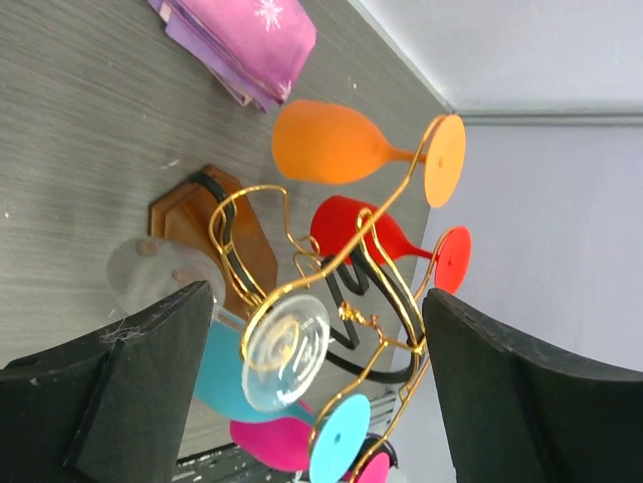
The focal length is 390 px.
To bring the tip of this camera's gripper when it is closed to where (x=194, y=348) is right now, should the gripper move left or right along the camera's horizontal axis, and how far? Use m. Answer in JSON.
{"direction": "left", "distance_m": 0.039}

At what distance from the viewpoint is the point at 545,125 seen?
881mm

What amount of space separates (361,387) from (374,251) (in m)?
0.56

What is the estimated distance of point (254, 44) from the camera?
0.46 m

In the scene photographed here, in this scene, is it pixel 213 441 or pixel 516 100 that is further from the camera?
pixel 516 100

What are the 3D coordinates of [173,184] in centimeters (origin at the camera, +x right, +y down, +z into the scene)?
(-17.0, -6.7, 44.8)

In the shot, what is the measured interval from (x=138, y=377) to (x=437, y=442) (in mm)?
1010

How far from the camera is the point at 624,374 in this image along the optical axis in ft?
0.21

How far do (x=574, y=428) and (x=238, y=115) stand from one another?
0.50 meters

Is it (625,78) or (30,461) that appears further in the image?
(625,78)

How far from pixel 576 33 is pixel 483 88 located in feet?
0.80

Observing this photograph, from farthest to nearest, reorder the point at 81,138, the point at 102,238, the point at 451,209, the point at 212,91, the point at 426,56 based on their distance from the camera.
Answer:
the point at 451,209 > the point at 426,56 > the point at 212,91 > the point at 102,238 > the point at 81,138

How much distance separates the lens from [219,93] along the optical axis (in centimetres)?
47.0

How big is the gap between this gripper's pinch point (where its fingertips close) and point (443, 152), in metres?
0.22

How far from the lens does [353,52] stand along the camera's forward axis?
638 mm

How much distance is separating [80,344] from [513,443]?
93mm

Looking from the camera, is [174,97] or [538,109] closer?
[174,97]

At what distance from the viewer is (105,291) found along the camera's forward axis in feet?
1.35

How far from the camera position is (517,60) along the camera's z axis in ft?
2.32

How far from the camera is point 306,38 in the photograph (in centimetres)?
50.8

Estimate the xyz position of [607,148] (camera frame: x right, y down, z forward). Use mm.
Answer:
(590, -196, 806)

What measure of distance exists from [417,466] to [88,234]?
0.92 m

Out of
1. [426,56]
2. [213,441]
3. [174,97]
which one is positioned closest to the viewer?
[174,97]

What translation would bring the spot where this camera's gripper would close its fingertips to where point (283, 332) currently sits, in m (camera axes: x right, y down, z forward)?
(-0.020, 0.034, 0.076)

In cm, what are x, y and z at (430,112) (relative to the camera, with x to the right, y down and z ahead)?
(24.1, -29.1, 87.4)

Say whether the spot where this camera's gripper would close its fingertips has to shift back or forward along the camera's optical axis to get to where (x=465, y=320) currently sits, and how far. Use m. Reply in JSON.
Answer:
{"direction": "back", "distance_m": 0.043}

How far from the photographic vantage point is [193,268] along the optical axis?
29.5cm
